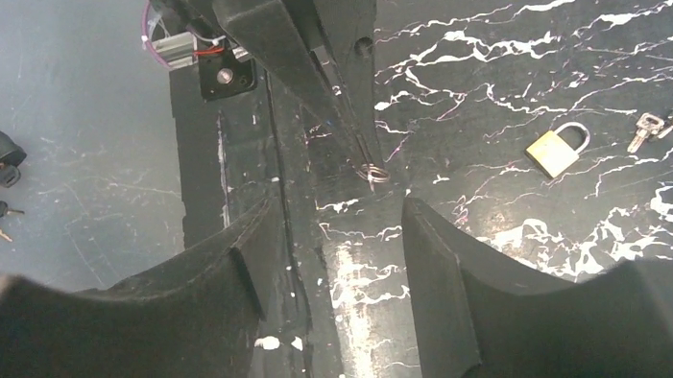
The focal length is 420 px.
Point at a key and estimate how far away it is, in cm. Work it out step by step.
Location: (649, 124)
Endpoints: (629, 144), (657, 117)
Apparent span = √((657 − 629)² + (144 − 117)²) = 39 px
Real span ≈ 3.7 cm
Distance from the camera = focal length × real span ÷ apparent span = 420 × 3.7 ÷ 39 = 39.8 cm
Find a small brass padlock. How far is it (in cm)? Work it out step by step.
Location: (553, 154)
Endpoints: (548, 131), (573, 161)
Apparent span = √((573 − 548)² + (161 − 131)²) = 39 px
Real span ≈ 3.6 cm
Distance from the camera = focal length × real span ÷ apparent span = 420 × 3.6 ÷ 39 = 38.8 cm
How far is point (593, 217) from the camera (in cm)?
38.0
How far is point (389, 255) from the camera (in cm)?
41.2
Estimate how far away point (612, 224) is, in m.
0.38
